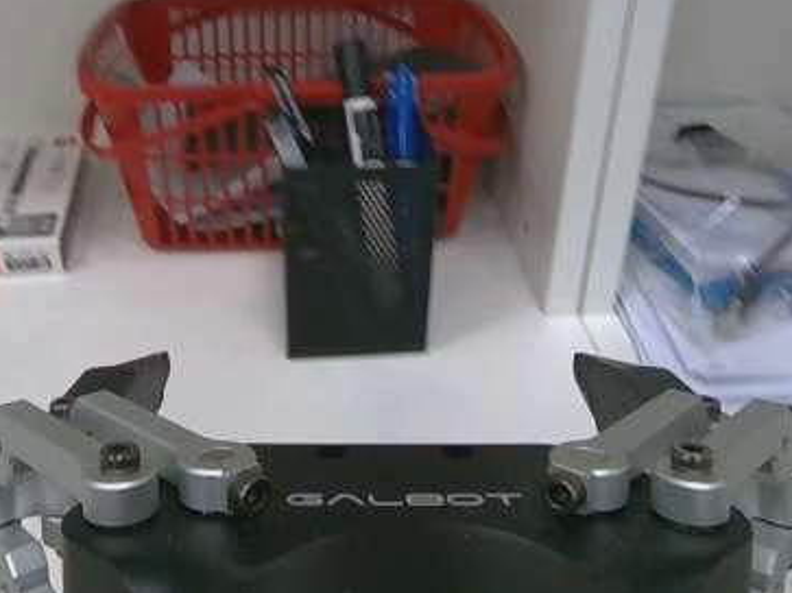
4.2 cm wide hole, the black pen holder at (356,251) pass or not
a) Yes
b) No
b
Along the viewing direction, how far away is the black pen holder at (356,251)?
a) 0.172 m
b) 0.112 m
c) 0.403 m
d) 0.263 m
c
